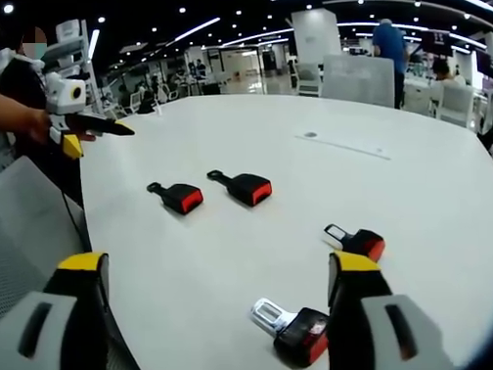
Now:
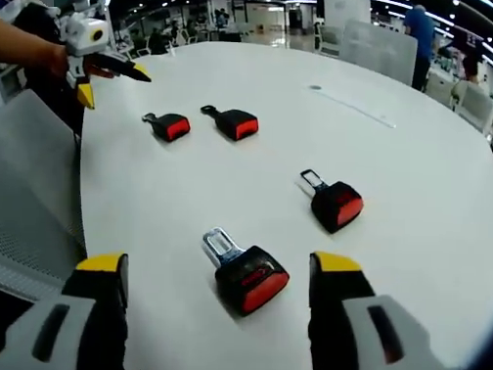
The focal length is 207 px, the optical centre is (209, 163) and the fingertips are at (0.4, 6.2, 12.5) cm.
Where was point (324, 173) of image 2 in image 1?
[345, 225]
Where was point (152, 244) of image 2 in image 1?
[197, 326]
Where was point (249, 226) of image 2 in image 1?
[289, 292]
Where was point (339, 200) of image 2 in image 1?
[365, 247]
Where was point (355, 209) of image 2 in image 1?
[379, 251]
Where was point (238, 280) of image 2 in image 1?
[299, 342]
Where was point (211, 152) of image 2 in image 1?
[230, 221]
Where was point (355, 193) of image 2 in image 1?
[377, 236]
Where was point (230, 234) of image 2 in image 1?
[276, 302]
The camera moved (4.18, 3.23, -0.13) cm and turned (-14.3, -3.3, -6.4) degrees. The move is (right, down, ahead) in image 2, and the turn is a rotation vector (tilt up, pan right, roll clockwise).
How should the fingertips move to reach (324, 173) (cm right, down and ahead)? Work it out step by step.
In image 1: (345, 225)
Lens distortion: too large to triangulate
Depth by eye ≈ 24.8 cm
Right of the camera ≈ 15.4 cm
Down from the camera ≈ 1.3 cm
Offset = (right, down, depth) - fingertips = (15.4, 1.3, 24.8) - (0.4, 6.2, 12.5) = (15.0, -4.9, 12.3) cm
Would closing now pinch that exact spot? no
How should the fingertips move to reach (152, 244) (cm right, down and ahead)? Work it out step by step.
In image 1: (197, 326)
Lens distortion: large, but it has little effect on this depth
Without the rotation = (197, 326) rotated by (14.3, 3.3, 6.4) degrees = (197, 253)
Disparity in x = 197 - 152 = 45 px
Pixels from centre = 197 - 209 = -12 px
Depth = (focal length * move right - pixels from centre * move ahead) / disparity = (207 * 4.18 - (-12) * (-0.13)) / 45 = (865.26 - 1.56) / 45 = 863.7 / 45 = 19.2 cm
Right of the camera ≈ -5.8 cm
Down from the camera ≈ 8.1 cm
Offset = (right, down, depth) - fingertips = (-5.8, 8.1, 19.2) - (0.4, 6.2, 12.5) = (-6.2, 1.9, 6.7) cm
Would closing now pinch that exact spot? no
